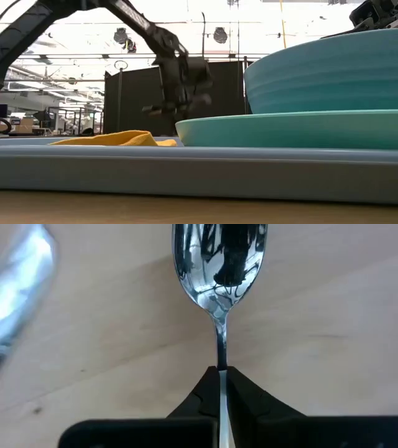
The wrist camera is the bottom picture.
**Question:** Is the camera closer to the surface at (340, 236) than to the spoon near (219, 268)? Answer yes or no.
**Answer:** No

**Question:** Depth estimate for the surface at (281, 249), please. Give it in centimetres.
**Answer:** Roughly 11.7 centimetres from the viewpoint.

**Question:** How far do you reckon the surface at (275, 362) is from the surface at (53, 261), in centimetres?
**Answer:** Best guess: 14.2 centimetres.

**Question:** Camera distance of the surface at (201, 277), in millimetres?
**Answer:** Estimated at 94 millimetres.

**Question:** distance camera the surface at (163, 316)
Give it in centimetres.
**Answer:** Roughly 11.8 centimetres from the viewpoint.

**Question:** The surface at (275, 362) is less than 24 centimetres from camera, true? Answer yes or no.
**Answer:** Yes

